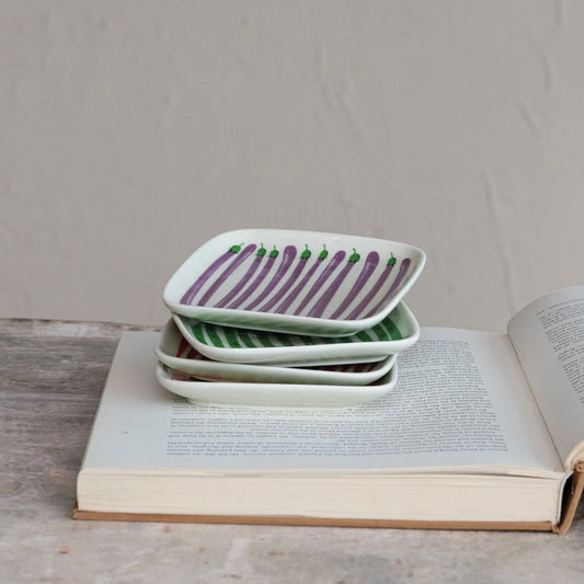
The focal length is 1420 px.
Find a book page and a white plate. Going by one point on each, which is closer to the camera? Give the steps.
Book page: pixel (378, 434), depth ≈ 57.3 cm
White plate: pixel (295, 282), depth ≈ 65.1 cm
Depths: 57.3 < 65.1
Answer: book page
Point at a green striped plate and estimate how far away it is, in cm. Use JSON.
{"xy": [300, 346], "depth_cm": 58.0}
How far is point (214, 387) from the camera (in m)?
0.58
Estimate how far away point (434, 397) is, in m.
0.60
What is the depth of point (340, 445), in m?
0.56
